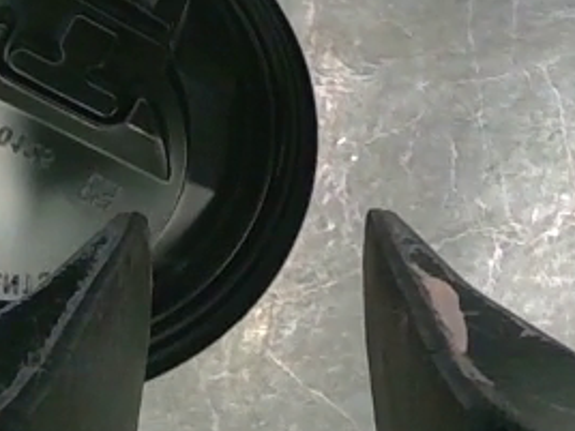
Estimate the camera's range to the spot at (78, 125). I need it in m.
~0.156 meters
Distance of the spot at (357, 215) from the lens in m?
~0.195 meters
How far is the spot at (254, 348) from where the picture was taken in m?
~0.203 meters
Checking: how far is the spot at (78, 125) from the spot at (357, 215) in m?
~0.065 meters
